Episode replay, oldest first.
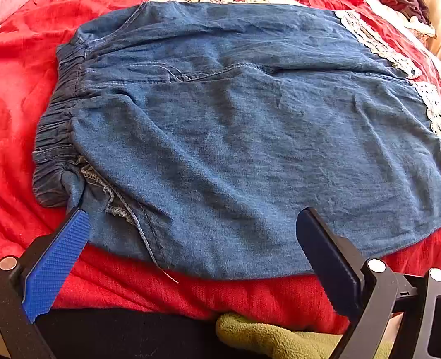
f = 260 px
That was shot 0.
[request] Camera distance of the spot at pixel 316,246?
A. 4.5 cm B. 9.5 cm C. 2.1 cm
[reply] B
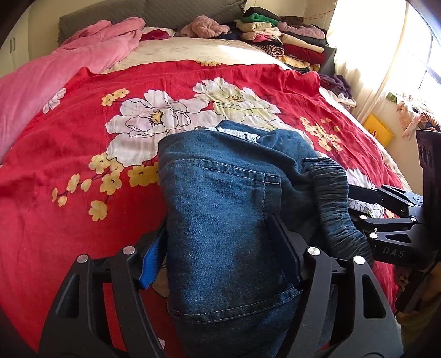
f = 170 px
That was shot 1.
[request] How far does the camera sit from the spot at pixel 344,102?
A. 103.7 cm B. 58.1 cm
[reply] A
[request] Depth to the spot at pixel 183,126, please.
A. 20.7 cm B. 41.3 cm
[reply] A
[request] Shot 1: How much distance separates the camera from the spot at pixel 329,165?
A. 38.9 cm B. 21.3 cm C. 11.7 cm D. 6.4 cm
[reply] C
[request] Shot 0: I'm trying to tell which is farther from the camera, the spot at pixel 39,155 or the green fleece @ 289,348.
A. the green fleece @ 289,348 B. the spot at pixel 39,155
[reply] B
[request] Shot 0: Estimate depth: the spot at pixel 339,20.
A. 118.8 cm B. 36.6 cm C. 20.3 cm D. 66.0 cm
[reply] B
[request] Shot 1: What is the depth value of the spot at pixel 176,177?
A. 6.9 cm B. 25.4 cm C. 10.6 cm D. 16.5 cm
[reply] C
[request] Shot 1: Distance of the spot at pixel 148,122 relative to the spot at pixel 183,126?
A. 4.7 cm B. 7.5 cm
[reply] A
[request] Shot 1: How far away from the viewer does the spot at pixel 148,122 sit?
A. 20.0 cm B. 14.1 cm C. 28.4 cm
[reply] A
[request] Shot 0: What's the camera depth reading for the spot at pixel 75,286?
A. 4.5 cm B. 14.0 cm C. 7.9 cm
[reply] B
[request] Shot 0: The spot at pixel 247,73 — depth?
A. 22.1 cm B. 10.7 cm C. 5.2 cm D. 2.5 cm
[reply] A
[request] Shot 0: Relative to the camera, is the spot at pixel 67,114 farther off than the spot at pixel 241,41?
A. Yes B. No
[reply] B
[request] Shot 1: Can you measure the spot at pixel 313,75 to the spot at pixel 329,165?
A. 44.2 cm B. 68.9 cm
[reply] A
